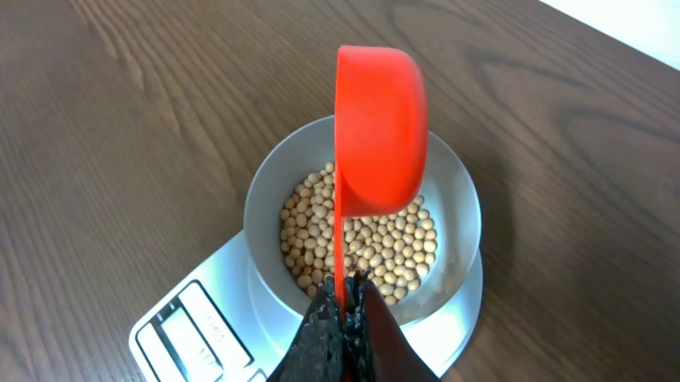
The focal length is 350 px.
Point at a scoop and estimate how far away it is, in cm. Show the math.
Pixel: (380, 106)
Opposite edges: (336, 177), (421, 178)
Span in the image = √((421 - 336)² + (178 - 177)²) = 85 px
Real span ≈ 2.6 cm
Distance from the camera = focal length · real span / span in the image = 350 · 2.6 / 85 = 10.7 cm
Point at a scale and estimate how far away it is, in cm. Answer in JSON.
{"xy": [214, 335], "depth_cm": 21.7}
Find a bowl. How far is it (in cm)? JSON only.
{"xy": [301, 155], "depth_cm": 20.9}
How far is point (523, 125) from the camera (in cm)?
28.4
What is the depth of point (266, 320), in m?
0.202
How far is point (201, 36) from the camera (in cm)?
36.3
